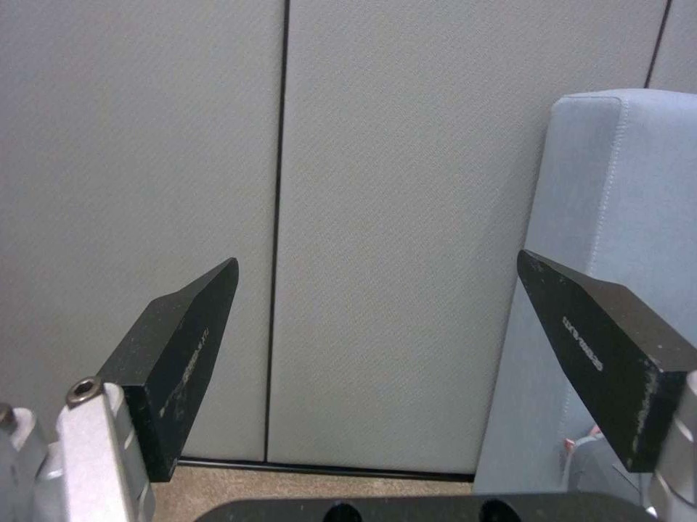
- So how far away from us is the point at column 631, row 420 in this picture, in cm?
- 8.0 centimetres
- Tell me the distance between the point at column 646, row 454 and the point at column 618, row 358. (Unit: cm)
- 1.6 centimetres
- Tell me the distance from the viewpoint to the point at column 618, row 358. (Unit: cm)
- 8.2 centimetres
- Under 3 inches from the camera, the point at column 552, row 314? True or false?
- False
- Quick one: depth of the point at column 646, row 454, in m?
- 0.079 metres
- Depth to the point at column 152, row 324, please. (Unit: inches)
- 3.6 inches
